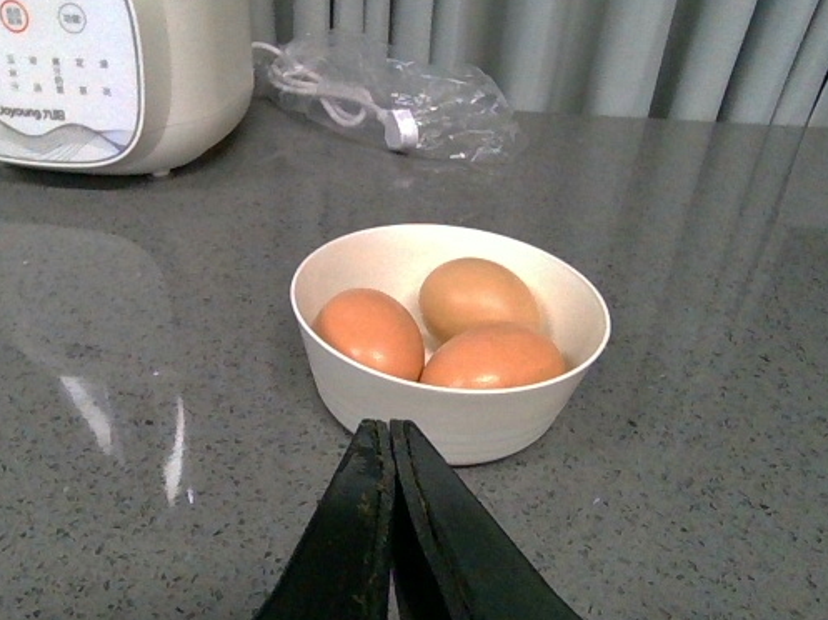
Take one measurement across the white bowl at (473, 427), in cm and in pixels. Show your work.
Real span ~ 10.7 cm
Edge pixels: (291, 289), (577, 383)
Span in the image = sqrt((577 - 291)**2 + (383 - 289)**2) = 301 px
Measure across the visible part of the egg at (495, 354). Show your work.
Real span ~ 4.6 cm
Edge pixels: (429, 360), (558, 350)
Span in the image = sqrt((558 - 429)**2 + (360 - 350)**2) = 129 px
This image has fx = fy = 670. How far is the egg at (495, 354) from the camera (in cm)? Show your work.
Distance = focal length * real span / span in the image = 670 * 4.6 / 129 = 23.9 cm
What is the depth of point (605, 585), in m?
0.198
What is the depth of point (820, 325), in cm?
32.5
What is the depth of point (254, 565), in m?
0.202
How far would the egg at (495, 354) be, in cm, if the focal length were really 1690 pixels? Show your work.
Distance = focal length * real span / span in the image = 1690 * 4.6 / 129 = 60.3 cm
